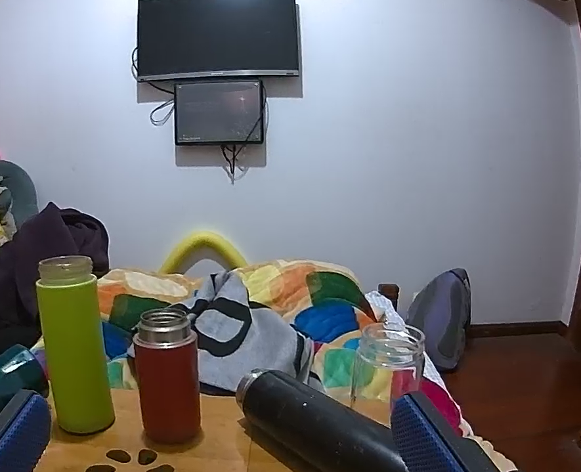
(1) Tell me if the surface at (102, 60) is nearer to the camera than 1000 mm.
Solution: No.
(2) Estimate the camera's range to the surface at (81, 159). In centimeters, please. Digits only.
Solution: 178.9
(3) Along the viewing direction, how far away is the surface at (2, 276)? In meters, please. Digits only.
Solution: 0.930
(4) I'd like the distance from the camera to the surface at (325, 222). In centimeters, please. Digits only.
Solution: 194.0
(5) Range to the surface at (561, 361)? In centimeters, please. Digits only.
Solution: 184.6
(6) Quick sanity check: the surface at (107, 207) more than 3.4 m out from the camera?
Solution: No.
